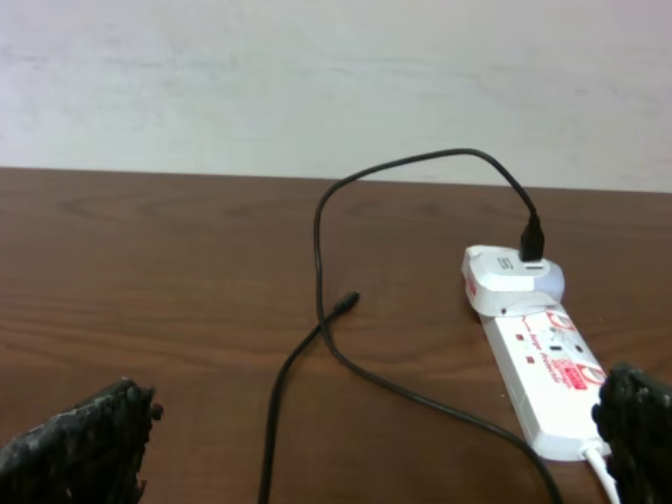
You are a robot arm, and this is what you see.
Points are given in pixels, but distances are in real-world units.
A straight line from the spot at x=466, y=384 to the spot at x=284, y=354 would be 5.2 inches long.
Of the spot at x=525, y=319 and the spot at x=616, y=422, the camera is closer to the spot at x=616, y=422.
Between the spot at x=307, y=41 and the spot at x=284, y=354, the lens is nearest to the spot at x=284, y=354.
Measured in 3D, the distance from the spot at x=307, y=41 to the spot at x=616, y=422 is 20.9 inches.
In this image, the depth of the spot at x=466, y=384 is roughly 12.3 inches.
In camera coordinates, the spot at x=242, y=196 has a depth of 22.1 inches.
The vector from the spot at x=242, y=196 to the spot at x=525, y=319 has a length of 14.3 inches.
